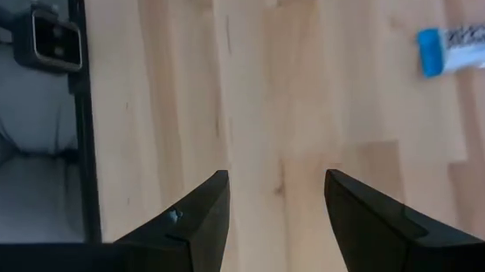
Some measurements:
Q1. The gripper needs to line up with the blue-and-white bar at pixel (478, 46); what side-to-side move does that take?
A1. With respect to the gripper tips, the lateral displacement of the blue-and-white bar at pixel (478, 46) is 13.6 cm right.

Q2. To point directly at the blue-and-white bar at pixel (478, 46), which way does the arm need to shift in the wrist camera view, upward or downward?
A2. In this camera frame, the fingers aim at the blue-and-white bar at pixel (478, 46) once they move up.

Q3. From the fingertips, how far forward (along the gripper axis) is the blue-and-white bar at pixel (478, 46)?
A3. The approach-axis offset between the TCP and the blue-and-white bar at pixel (478, 46) is 10.1 cm.

